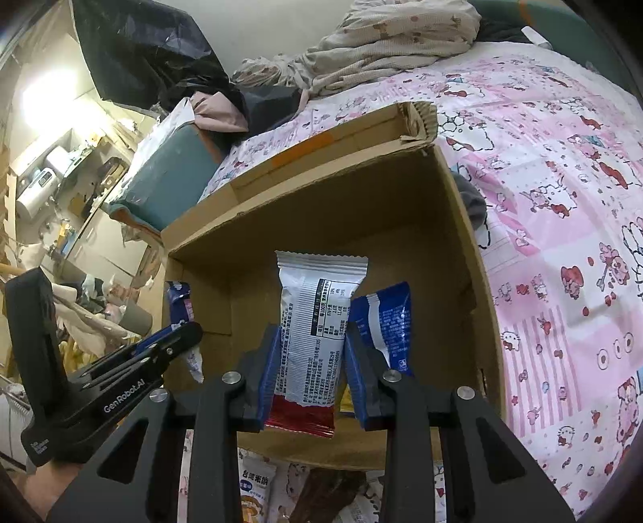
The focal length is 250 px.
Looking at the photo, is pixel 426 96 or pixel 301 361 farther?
pixel 426 96

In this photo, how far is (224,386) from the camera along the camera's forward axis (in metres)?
0.07

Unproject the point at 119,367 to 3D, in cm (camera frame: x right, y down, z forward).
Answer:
(-12.1, 6.3, 11.1)

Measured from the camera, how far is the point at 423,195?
0.18m

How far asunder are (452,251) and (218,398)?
19.1 centimetres

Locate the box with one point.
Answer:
(474, 289)

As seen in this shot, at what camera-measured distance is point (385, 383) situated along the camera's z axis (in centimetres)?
7.2

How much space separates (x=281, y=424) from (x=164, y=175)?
669 mm

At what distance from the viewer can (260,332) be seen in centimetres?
28.2

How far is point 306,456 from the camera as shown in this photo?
0.13 metres

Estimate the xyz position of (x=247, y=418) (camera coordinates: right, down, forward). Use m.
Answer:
(-0.019, 0.045, 0.062)

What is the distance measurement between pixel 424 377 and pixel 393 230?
140mm

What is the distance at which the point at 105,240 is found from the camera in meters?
1.89

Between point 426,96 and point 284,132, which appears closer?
point 426,96

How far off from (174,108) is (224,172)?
0.53m

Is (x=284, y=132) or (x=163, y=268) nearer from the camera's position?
(x=284, y=132)

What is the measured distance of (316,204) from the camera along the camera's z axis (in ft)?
0.62

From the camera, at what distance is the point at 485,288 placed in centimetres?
9.8
